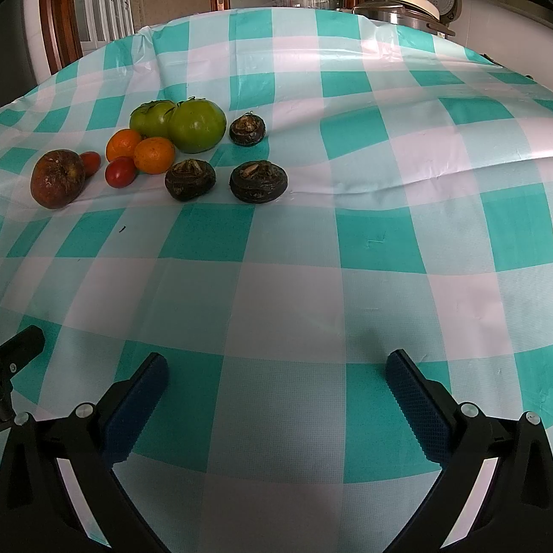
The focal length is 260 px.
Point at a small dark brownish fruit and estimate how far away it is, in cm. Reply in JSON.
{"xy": [255, 181], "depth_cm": 17.2}
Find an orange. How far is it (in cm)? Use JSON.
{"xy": [154, 154], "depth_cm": 20.0}
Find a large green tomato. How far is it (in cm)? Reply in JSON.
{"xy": [196, 125], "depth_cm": 20.4}
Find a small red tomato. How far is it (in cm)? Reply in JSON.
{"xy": [121, 171], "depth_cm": 19.7}
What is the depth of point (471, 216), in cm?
14.2
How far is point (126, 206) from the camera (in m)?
0.193
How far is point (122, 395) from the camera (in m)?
0.073
